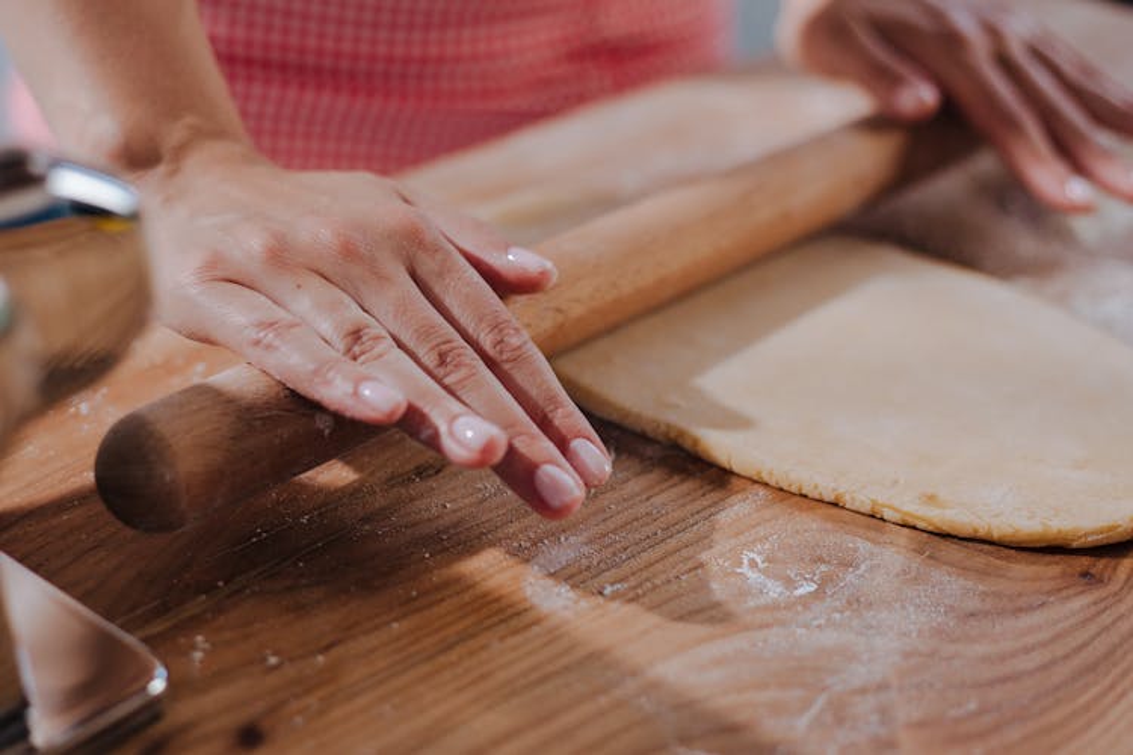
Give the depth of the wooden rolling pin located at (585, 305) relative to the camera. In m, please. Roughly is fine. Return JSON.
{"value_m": 0.65}
